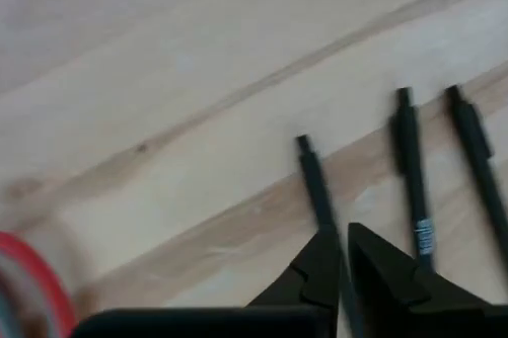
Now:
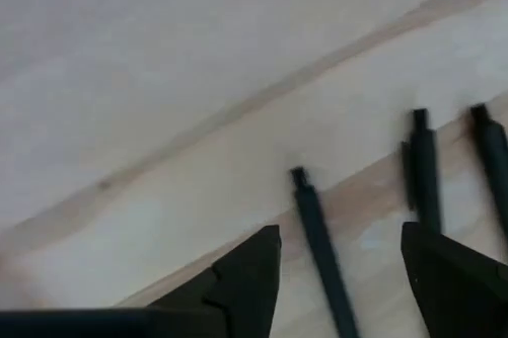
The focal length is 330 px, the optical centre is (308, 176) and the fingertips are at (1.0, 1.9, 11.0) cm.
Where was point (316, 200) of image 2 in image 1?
[318, 166]
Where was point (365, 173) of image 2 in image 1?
[360, 143]
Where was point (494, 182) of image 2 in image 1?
[469, 152]
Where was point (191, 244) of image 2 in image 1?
[210, 201]
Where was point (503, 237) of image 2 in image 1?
[482, 203]
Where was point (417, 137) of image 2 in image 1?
[402, 111]
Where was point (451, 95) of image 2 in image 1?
[430, 79]
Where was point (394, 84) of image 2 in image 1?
[383, 67]
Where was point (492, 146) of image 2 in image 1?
[466, 120]
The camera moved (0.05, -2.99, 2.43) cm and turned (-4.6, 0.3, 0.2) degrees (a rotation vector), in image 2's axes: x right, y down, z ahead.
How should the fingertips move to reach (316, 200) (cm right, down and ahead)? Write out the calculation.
Match in image 1: (318, 166)
Lens distortion: small
Corrected for the turn = (318, 166) rotated by (4.6, -0.3, -0.2) degrees = (316, 139)
Disparity in y = 139 − 200 = -61 px
Pixels from centre = 139 − 176 = -37 px
Depth = (focal length × move down − pixels from centre × move ahead) / disparity = (330 × (-2.99) − (-37) × 2.43) / (-61) = (-986.7 − (-89.91)) / (-61) = -896.79 / (-61) = 14.7 cm
Right of the camera = (x − centre x) × depth / focal length = (316 − 308) × 14.7 / 330 = 0.4 cm
Down from the camera = (y − centre y) × depth / focal length = (200 − 176) × 14.7 / 330 = 1.1 cm
From the fingertips = (right, down, depth) − fingertips = (0.4, 1.1, 14.7) − (1.0, 1.9, 11.0) = (-0.6, -0.8, 3.7) cm
Would closing now pinch that exact spot? no
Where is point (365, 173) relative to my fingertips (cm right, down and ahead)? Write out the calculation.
Match in image 1: (360, 143)
Lens distortion: small
Corrected for the turn = (360, 143) rotated by (4.6, -0.3, -0.2) degrees = (359, 116)
Disparity in y = 116 − 173 = -57 px
Pixels from centre = 116 − 176 = -60 px
Depth = (focal length × move down − pixels from centre × move ahead) / disparity = (330 × (-2.99) − (-60) × 2.43) / (-57) = (-986.7 − (-145.8)) / (-57) = -840.9 / (-57) = 14.8 cm
Right of the camera = (x − centre x) × depth / focal length = (365 − 308) × 14.8 / 330 = 2.6 cm
Down from the camera = (y − centre y) × depth / focal length = (173 − 176) × 14.8 / 330 = -0.1 cm
From the fingertips = (right, down, depth) − fingertips = (2.6, -0.1, 14.8) − (1.0, 1.9, 11.0) = (1.6, -2.0, 3.8) cm
Would closing now pinch that exact spot? no
